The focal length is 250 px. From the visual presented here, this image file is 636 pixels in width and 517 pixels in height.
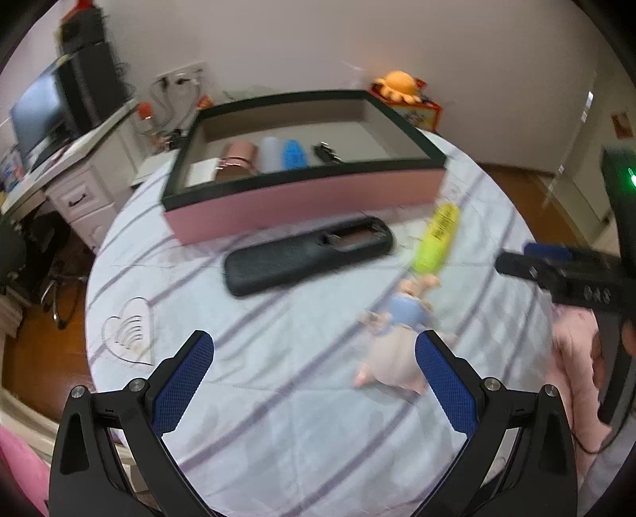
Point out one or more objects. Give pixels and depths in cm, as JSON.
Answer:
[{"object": "yellow highlighter", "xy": [435, 236], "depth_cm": 20.4}]

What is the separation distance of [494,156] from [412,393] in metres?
2.14

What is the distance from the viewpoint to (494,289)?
0.18 m

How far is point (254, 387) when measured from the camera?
0.480ft

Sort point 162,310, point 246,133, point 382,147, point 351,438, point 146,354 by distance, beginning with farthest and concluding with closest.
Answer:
point 246,133 → point 382,147 → point 162,310 → point 146,354 → point 351,438

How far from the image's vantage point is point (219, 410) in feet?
0.44

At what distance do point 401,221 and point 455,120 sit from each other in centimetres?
152.1

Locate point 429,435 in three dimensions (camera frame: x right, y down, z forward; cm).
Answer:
(7.9, 11.7, 12.0)

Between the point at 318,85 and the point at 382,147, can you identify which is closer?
the point at 382,147

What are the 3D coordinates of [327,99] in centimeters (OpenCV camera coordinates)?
(2.5, -26.6, 33.8)

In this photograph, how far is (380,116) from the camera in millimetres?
311

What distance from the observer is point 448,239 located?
8.05 inches

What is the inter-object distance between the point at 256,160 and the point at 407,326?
0.23 meters

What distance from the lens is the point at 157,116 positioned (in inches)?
33.91

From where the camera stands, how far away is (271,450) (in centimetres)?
12.1

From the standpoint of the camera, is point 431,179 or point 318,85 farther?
point 318,85

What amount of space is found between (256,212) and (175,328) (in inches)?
4.84

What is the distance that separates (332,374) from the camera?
153 mm
